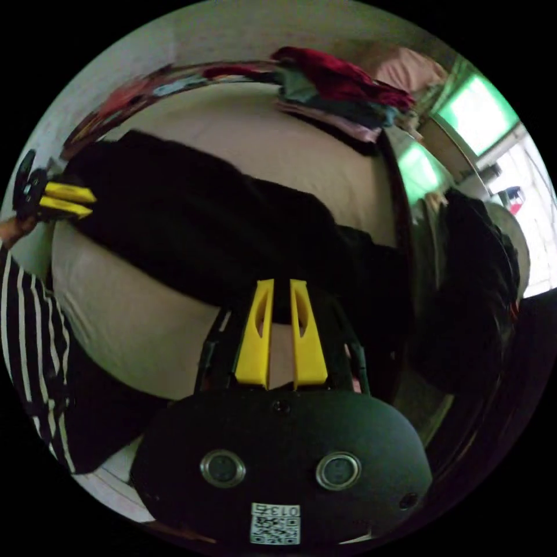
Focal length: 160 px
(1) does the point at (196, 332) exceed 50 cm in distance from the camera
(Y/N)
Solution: N.
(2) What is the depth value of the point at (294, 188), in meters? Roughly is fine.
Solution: 0.28 m.
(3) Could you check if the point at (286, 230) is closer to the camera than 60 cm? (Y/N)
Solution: Y.
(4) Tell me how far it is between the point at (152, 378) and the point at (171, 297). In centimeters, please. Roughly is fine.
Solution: 14 cm.
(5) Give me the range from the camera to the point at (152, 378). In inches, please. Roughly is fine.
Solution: 7 in.
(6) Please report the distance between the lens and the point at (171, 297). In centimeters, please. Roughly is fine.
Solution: 21 cm.
